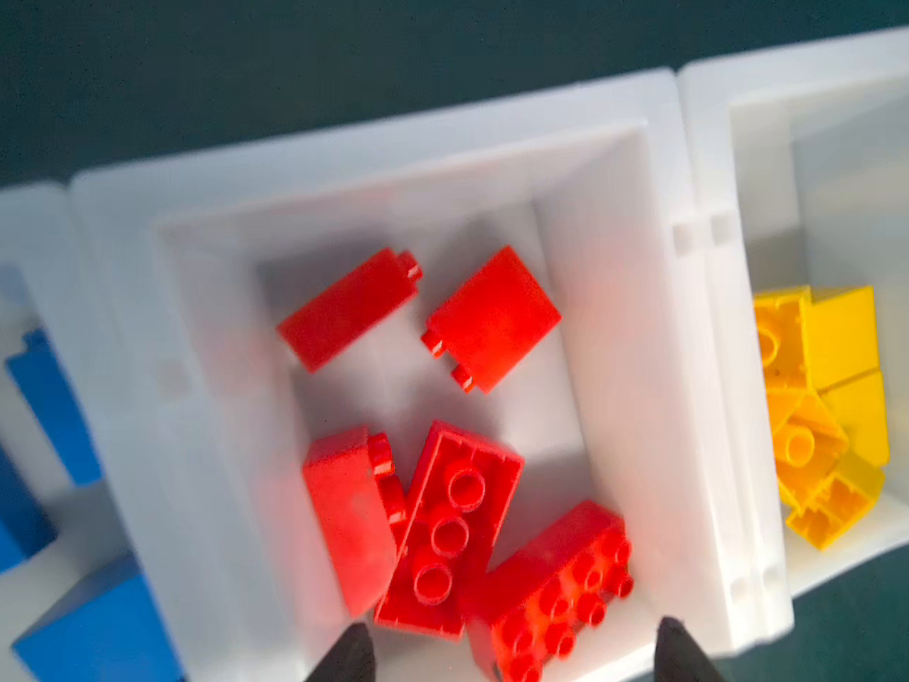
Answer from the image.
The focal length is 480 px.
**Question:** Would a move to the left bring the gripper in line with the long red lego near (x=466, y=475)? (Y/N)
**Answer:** Y.

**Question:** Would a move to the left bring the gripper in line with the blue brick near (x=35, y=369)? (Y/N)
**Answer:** Y.

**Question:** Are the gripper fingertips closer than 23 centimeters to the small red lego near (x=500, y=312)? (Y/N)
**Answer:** Y.

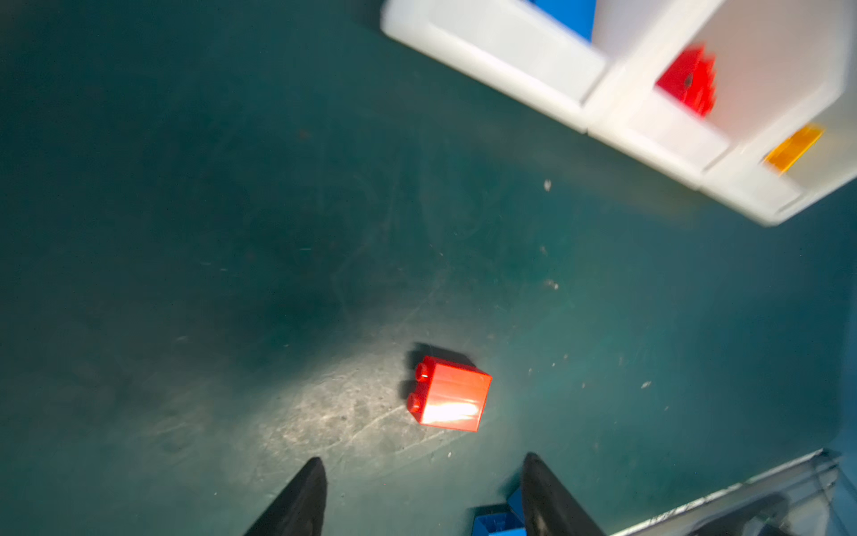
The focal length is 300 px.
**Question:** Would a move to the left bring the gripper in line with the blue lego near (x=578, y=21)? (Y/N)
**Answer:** N.

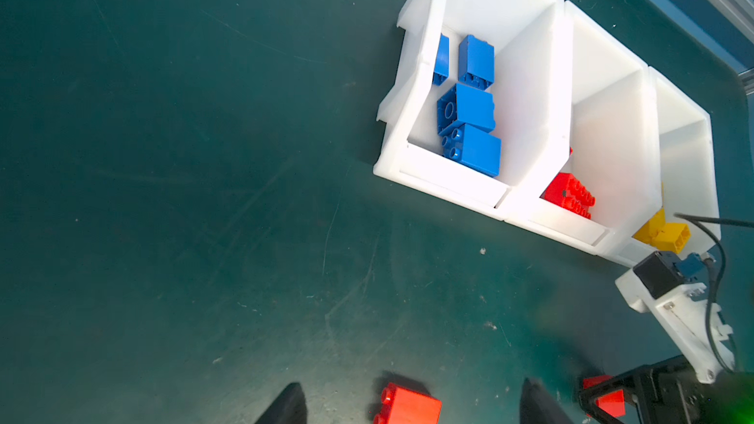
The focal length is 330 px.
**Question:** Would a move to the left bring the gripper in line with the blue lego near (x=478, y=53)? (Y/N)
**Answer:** N.

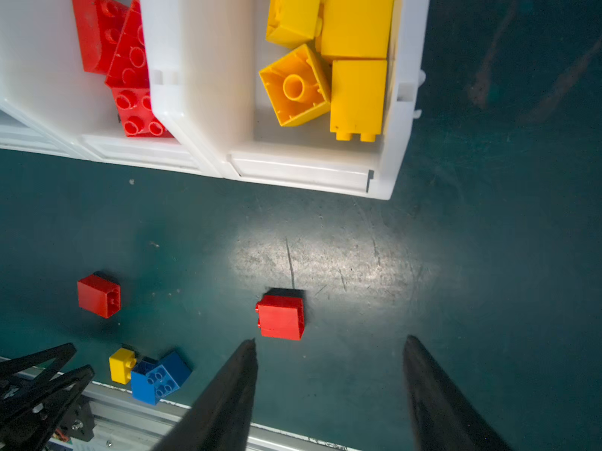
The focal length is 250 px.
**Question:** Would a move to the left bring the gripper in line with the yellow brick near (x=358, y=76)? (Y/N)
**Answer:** N.

